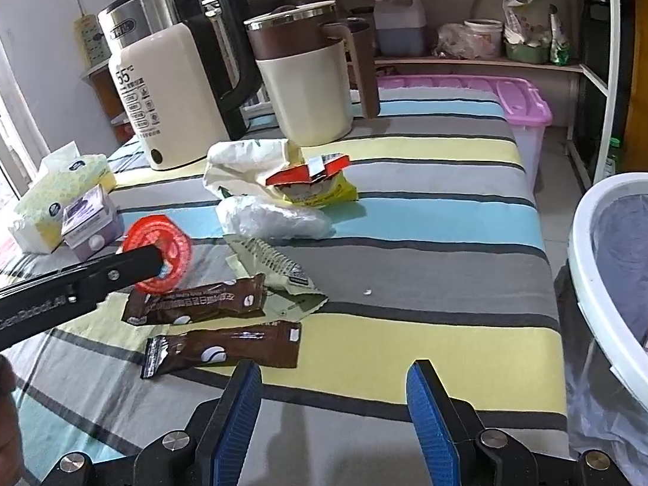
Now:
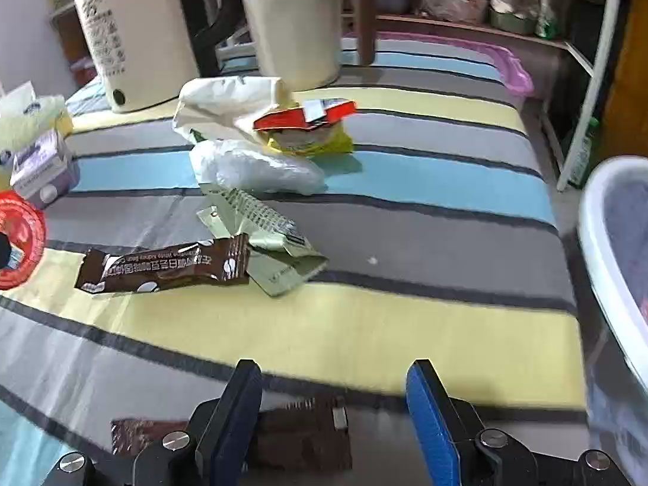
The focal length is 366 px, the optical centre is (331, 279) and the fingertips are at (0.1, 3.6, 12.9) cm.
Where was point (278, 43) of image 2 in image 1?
[292, 103]
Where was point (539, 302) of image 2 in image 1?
[520, 319]
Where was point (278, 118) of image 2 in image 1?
[287, 174]
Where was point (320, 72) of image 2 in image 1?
[333, 126]
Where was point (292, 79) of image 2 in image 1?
[308, 135]
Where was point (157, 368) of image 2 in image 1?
[187, 384]
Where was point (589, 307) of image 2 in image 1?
[580, 321]
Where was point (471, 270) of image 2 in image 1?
[456, 295]
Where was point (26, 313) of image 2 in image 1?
[78, 342]
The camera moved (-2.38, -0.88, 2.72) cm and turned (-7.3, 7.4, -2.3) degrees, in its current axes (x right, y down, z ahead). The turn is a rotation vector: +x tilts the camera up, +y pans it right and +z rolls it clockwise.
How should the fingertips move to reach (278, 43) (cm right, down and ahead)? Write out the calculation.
In image 1: (292, 103)
Lens distortion: too large to triangulate
Depth: about 25.1 cm
Right of the camera: about -4.3 cm
Down from the camera: about -19.3 cm
Offset = (right, down, depth) - fingertips = (-4.3, -19.3, 25.1) - (0.1, 3.6, 12.9) = (-4.4, -22.9, 12.2) cm
Between the fingers? no
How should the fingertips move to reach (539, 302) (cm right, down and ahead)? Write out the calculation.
In image 1: (520, 319)
Lens distortion: too large to triangulate
Depth: about 14.6 cm
Right of the camera: about 9.4 cm
Down from the camera: about 1.1 cm
Offset = (right, down, depth) - fingertips = (9.4, 1.1, 14.6) - (0.1, 3.6, 12.9) = (9.3, -2.5, 1.7) cm
Between the fingers? no
